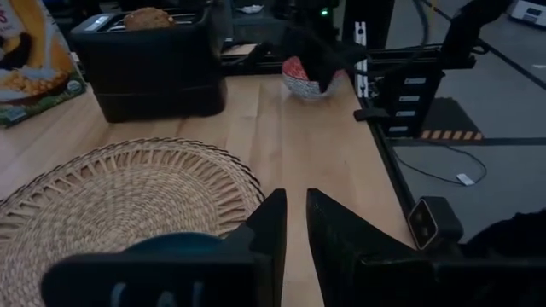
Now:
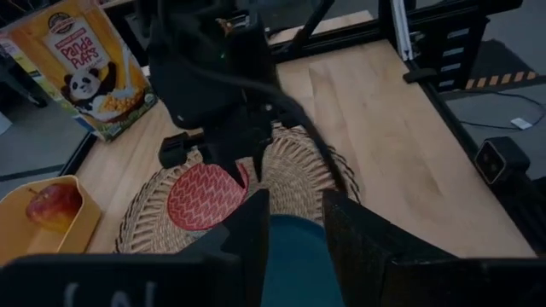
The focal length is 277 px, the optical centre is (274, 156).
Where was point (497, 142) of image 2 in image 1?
[432, 204]
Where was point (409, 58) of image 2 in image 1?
[363, 95]
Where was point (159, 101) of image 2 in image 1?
[88, 90]
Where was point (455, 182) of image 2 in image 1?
hidden
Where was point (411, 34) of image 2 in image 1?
[371, 73]
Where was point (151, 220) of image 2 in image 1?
[10, 235]
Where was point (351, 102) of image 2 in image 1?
[294, 130]
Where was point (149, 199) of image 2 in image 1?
[23, 203]
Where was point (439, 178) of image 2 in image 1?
hidden
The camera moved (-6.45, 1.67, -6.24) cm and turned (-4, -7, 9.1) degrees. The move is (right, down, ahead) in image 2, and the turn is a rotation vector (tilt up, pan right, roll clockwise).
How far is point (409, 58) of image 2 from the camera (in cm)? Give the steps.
Match in image 1: (363, 95)
Lens distortion: small
With the camera's turn undone = (363, 95) rotated by (4, 7, -9.1) degrees = (391, 54)
Parallax in x = 391 − 409 = -18 px
Pixels from centre = 391 − 274 = 117 px
Depth = (focal length × move right − pixels from centre × move ahead) / parallax = (277 × (-6.45) − 117 × (-6.24)) / (-18) = (-1786.65 − (-730.08)) / (-18) = -1056.57 / (-18) = 58.7 cm
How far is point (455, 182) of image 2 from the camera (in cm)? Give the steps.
Match in image 1: hidden, so can't triangulate
Depth by eye ≈ 36.7 cm
